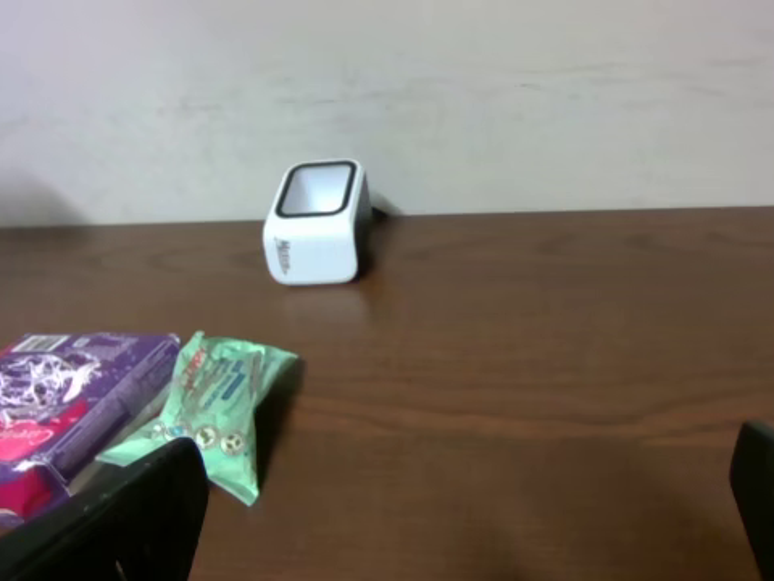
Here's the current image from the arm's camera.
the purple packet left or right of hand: left
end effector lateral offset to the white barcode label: left 28.7 cm
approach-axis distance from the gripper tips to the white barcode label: 23.1 cm
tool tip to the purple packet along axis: 16.5 cm
